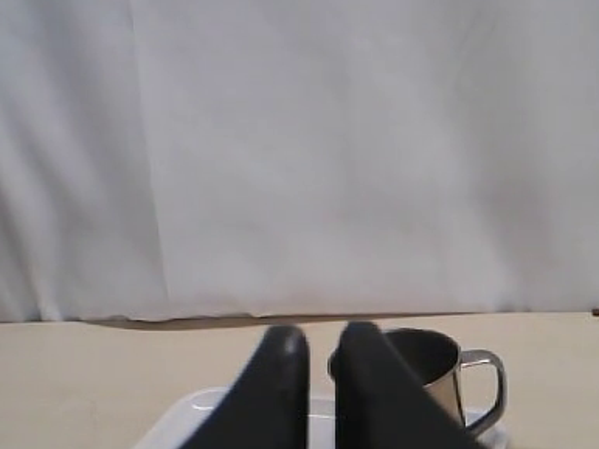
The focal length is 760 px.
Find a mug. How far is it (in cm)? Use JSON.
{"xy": [433, 358], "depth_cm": 49.9}
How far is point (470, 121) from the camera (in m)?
0.640
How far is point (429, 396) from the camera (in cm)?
9.2
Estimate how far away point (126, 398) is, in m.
0.655
